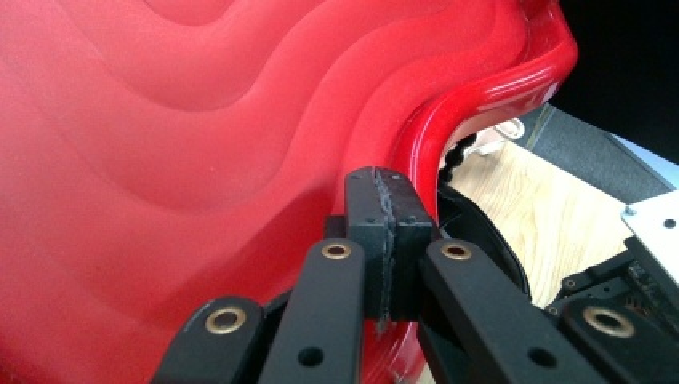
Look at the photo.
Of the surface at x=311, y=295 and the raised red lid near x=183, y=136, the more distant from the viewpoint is the raised red lid near x=183, y=136.
